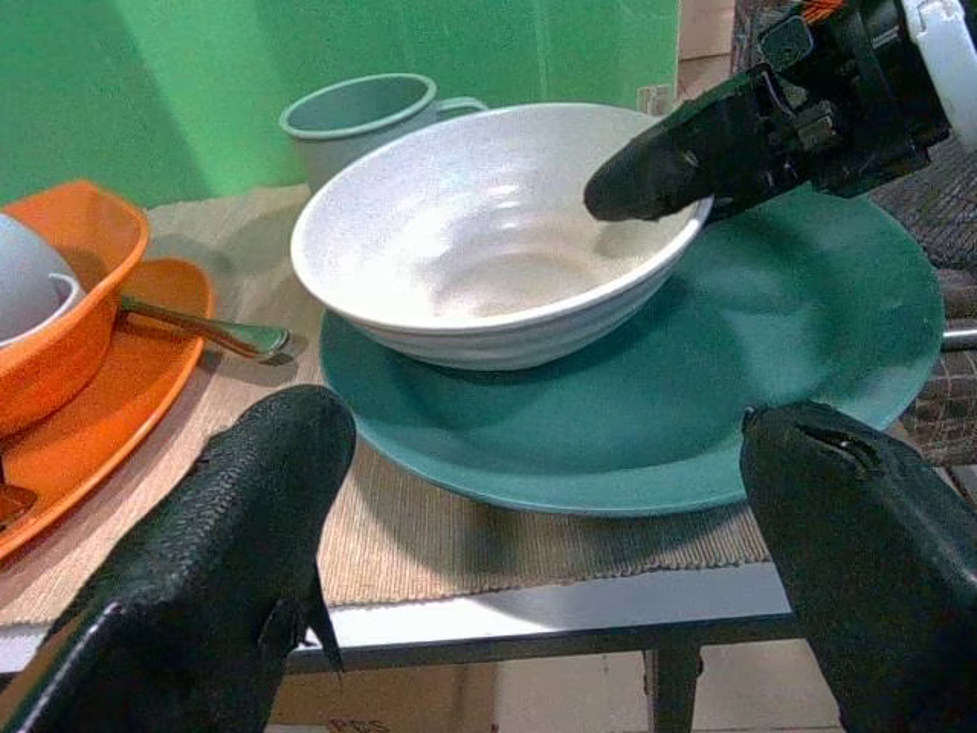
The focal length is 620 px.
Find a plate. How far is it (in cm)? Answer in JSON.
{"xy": [805, 297], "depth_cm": 24.2}
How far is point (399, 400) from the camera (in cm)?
22.9
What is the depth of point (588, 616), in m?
0.19
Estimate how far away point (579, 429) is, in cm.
22.4
